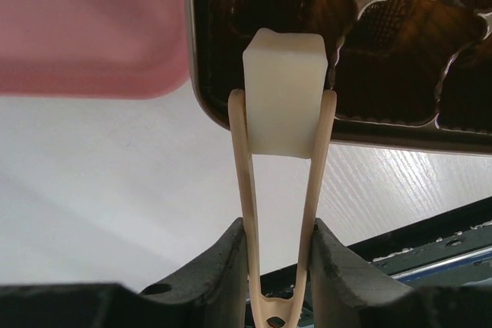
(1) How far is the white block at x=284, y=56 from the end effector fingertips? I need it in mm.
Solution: 80 mm
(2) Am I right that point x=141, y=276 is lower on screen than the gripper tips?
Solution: yes
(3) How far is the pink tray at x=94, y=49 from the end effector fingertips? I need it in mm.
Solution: 115 mm
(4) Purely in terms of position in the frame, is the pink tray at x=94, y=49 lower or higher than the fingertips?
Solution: higher
